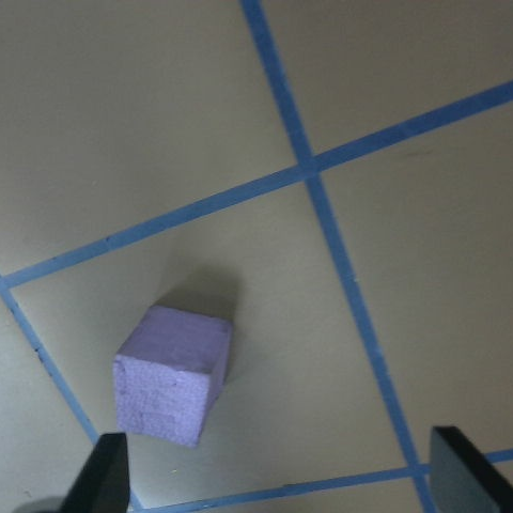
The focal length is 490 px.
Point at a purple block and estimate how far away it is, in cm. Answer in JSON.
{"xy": [170, 363], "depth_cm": 28.5}
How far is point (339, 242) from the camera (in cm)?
29.9
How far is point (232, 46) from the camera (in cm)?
26.5
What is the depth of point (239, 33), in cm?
26.1
